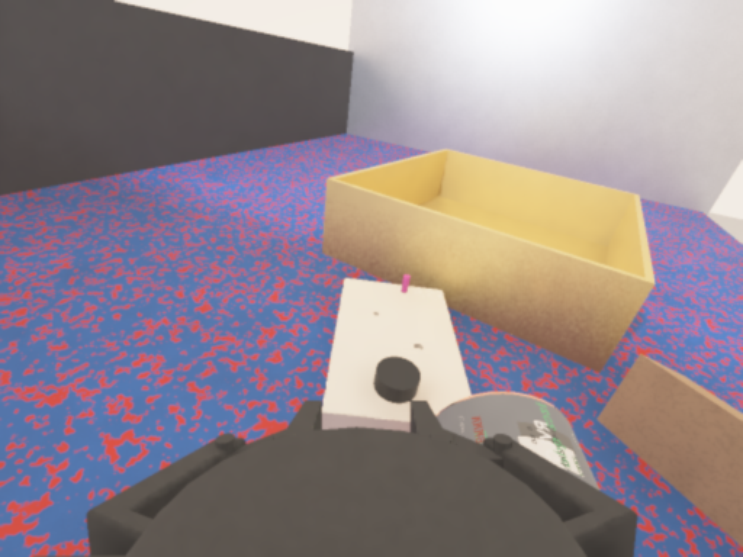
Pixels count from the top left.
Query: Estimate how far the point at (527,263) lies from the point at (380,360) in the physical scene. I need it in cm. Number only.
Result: 15.7
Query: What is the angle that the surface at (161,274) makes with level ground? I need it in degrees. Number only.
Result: 0
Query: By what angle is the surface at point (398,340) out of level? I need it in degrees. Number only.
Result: 0
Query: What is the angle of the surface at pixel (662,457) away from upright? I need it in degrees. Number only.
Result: 0
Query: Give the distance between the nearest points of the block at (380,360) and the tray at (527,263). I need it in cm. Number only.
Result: 0.8
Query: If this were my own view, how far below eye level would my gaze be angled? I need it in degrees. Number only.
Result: 30
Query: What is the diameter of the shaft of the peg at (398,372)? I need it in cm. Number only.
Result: 2.9
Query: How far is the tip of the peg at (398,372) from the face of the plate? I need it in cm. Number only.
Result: 1.2
